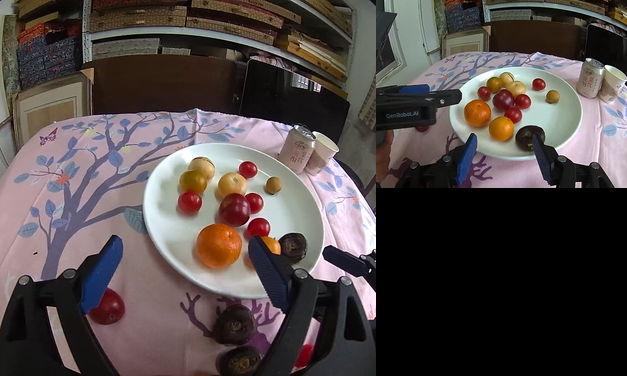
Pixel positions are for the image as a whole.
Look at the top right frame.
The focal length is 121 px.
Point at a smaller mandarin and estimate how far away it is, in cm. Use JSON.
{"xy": [501, 128], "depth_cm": 16.6}
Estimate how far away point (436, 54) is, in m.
1.21
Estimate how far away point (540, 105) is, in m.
0.24
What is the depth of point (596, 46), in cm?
63.3
